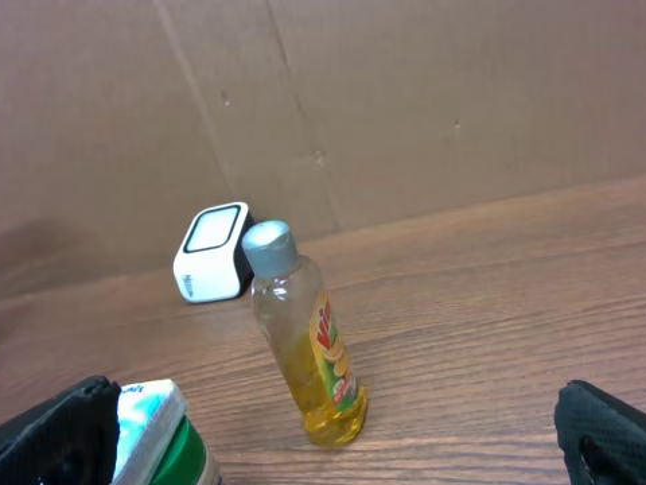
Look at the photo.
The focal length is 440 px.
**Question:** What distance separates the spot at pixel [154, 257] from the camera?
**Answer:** Approx. 760 mm

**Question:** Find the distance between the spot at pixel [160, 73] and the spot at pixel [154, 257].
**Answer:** Approx. 306 mm

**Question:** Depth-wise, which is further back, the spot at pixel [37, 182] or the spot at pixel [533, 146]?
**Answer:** The spot at pixel [37, 182]

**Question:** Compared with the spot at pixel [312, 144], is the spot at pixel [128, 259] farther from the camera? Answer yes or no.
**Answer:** Yes

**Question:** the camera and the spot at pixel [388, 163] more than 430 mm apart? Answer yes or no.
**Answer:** Yes

